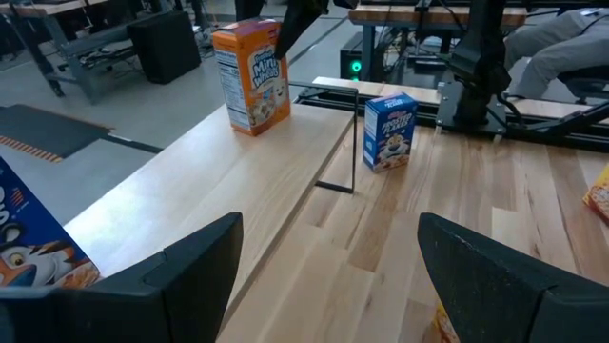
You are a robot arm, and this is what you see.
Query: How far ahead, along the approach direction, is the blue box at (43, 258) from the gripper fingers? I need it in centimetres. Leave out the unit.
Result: 7.2
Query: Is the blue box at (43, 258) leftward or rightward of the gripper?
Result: left
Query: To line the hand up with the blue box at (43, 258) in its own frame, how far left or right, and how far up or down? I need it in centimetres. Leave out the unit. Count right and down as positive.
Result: -18.3, 6.5
